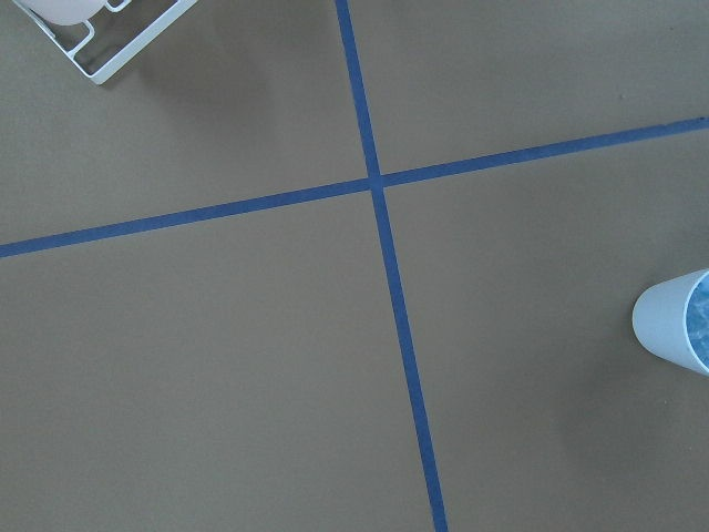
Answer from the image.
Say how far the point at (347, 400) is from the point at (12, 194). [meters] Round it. around 0.31 m
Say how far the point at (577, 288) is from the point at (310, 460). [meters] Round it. around 0.24 m
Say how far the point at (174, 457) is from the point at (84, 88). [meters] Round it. around 0.30 m
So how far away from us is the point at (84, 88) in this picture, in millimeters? around 412 mm
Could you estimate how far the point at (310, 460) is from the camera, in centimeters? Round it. around 39 cm
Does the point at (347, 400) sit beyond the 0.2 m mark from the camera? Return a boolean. true
